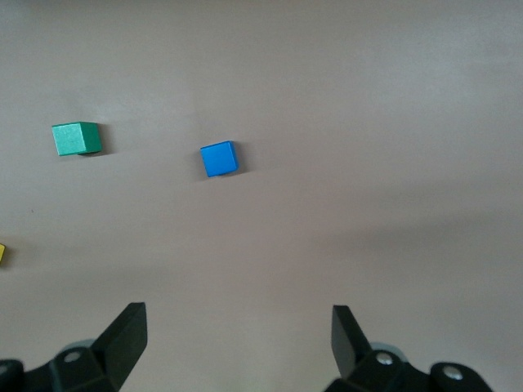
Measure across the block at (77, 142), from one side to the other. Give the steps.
Real size ≈ 4.9 cm
Opposite edges: (75, 123), (79, 153)
Size in the image = √((79 - 75)² + (153 - 123)²) = 30 px
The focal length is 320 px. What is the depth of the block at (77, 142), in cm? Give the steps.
Depth = focal length · real size / size in the image = 320 · 4.9 / 30 = 52.3 cm
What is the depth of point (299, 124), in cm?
54.7
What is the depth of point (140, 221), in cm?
58.5
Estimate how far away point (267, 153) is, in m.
0.56
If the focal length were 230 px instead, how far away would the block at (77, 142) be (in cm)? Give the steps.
Depth = focal length · real size / size in the image = 230 · 4.9 / 30 = 37.6 cm
